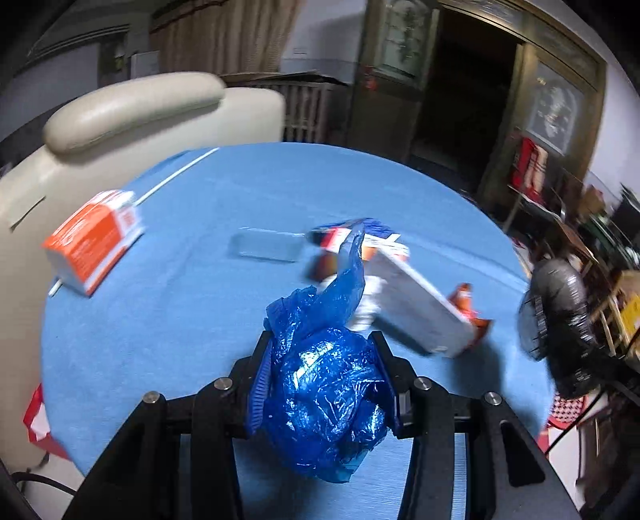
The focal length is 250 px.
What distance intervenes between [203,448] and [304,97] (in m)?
2.245

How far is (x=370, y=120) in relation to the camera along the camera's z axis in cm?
167.4

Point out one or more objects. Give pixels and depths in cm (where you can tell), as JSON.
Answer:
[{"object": "clear plastic tray", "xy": [266, 248]}, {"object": "round blue table", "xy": [192, 320], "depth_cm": 21.0}, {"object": "cream chair", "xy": [132, 108]}, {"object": "orange wrapper", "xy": [468, 308], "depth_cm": 21.6}, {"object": "crumpled blue plastic bag", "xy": [328, 400], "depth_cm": 7.8}]

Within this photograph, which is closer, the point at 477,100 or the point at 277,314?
the point at 277,314

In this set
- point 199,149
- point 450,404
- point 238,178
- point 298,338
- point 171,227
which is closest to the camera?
point 450,404

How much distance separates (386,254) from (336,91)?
83.90 inches

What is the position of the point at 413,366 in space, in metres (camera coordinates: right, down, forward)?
(0.087, 0.084, 0.201)

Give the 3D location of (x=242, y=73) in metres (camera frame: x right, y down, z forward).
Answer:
(-0.710, -1.854, 1.629)

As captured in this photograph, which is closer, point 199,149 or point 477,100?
point 199,149

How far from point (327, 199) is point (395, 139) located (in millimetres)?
2044

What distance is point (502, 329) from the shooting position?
0.241 meters

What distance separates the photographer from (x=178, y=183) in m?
0.422

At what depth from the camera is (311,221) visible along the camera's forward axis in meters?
0.356

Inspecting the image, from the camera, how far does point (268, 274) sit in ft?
0.875

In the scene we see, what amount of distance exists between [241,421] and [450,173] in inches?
145.74

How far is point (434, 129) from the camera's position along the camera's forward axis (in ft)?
9.386

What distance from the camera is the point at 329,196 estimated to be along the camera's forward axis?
0.423 meters

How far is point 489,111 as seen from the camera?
225.7 cm
